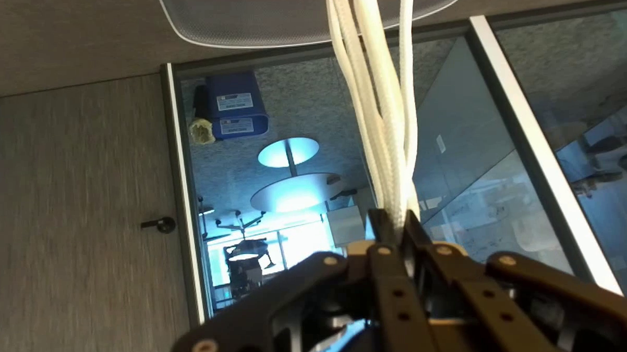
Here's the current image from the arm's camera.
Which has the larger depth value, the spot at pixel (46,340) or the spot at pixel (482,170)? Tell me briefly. Looks like the spot at pixel (482,170).
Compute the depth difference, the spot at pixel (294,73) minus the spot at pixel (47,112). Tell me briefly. 0.43 meters behind.
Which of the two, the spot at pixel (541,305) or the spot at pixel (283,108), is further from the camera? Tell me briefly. I'd go with the spot at pixel (283,108).
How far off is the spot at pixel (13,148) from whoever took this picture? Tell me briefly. Maybe 2.10 meters.
